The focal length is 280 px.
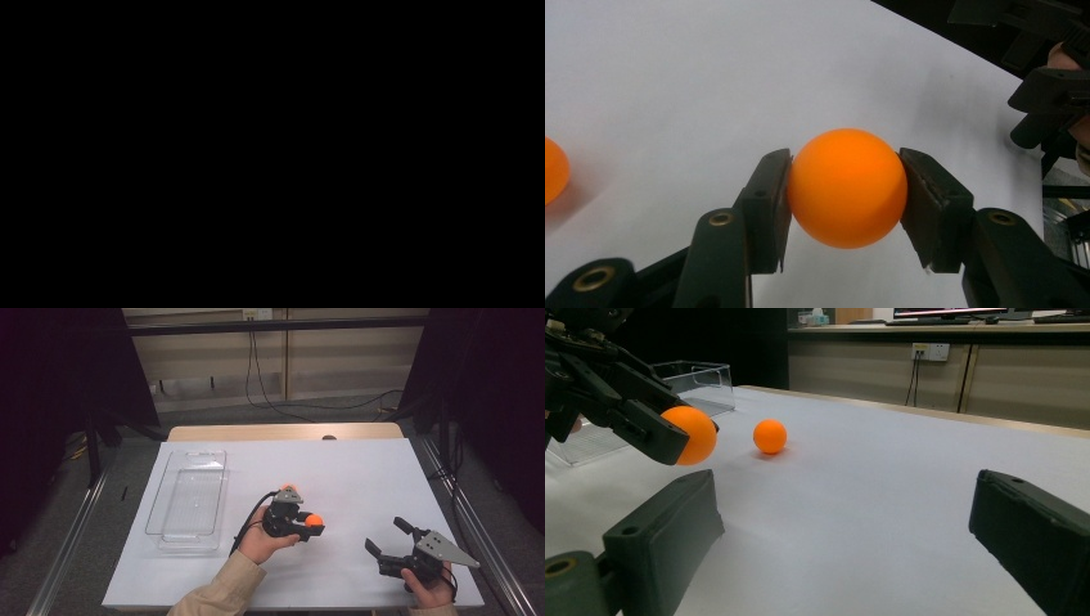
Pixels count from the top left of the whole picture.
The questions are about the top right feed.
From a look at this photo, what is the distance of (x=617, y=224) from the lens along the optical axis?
5.61 inches

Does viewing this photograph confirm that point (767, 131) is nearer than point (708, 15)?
Yes

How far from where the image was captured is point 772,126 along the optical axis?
0.208m

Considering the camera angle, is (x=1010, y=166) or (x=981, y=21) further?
(x=1010, y=166)

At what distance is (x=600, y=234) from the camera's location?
138 millimetres

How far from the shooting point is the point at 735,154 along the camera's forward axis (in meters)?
0.186

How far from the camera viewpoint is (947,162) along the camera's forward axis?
0.236m

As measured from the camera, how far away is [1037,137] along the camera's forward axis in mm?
247

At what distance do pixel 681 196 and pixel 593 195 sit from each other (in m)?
0.044

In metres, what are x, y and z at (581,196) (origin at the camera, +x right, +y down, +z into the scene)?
(-0.124, 0.023, 0.146)

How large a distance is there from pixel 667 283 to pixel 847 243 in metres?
0.044

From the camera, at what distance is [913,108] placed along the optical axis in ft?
0.873

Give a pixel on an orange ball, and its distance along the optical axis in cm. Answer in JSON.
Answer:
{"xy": [847, 187], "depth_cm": 6.9}

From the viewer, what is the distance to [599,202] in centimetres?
14.6

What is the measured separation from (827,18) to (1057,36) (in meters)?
0.217

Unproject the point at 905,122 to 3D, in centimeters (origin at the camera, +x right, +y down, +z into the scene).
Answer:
(7.9, -2.8, 25.1)

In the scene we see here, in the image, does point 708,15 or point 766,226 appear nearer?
point 766,226

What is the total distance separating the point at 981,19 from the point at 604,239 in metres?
0.280
